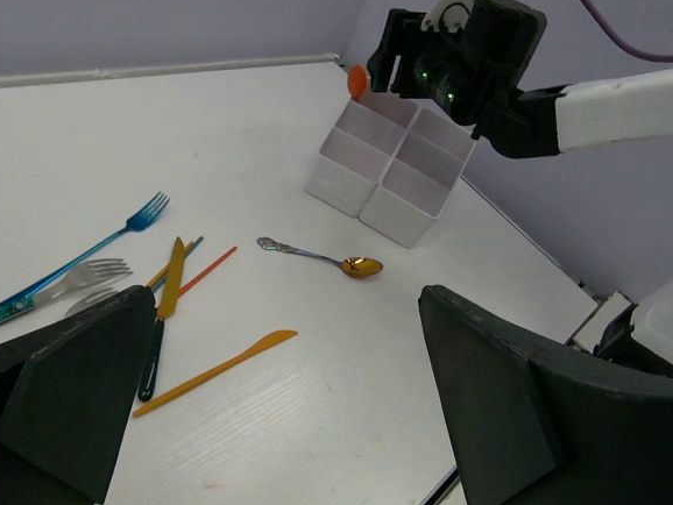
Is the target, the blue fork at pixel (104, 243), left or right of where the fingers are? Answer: To bring the tool in line with the blue fork at pixel (104, 243), nudge it left.
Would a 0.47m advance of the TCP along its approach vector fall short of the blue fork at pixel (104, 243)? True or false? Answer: False
